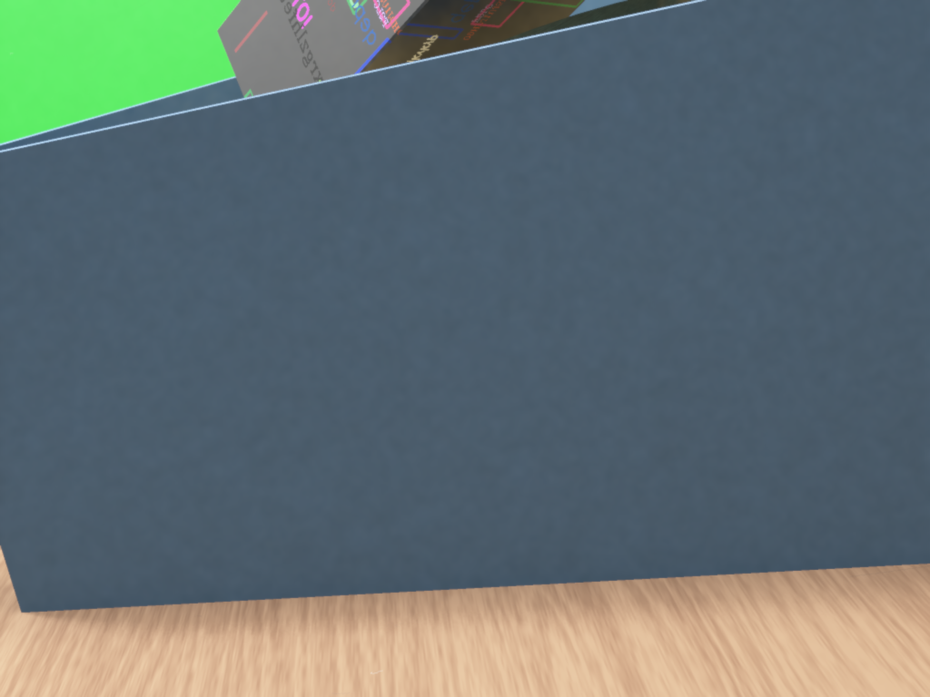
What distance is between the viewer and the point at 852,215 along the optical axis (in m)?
0.451

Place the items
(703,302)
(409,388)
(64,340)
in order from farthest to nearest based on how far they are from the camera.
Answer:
(64,340), (409,388), (703,302)

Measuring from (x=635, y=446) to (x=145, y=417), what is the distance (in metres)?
0.178

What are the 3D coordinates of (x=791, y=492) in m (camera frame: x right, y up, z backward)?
(0.096, -0.042, -0.482)

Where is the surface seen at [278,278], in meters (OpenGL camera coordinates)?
(-0.060, 0.023, -0.530)

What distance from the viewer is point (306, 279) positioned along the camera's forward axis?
20.71 inches

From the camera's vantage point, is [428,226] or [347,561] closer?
[428,226]

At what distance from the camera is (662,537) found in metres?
0.503

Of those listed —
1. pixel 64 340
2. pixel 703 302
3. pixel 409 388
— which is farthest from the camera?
pixel 64 340

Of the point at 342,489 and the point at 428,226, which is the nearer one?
the point at 428,226

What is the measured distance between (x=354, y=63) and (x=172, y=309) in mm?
115

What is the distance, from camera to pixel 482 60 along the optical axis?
0.480 metres

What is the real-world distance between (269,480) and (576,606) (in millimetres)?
119

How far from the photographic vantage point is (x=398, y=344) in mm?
520

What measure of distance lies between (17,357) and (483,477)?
181 millimetres

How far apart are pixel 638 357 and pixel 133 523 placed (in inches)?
8.08

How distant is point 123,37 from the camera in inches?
49.99

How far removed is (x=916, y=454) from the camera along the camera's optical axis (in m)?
0.463

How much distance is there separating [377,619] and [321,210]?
0.437 feet

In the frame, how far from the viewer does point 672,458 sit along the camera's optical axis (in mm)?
494

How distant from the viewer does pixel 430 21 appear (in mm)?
576

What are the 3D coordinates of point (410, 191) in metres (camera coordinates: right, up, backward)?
(-0.017, 0.048, -0.502)
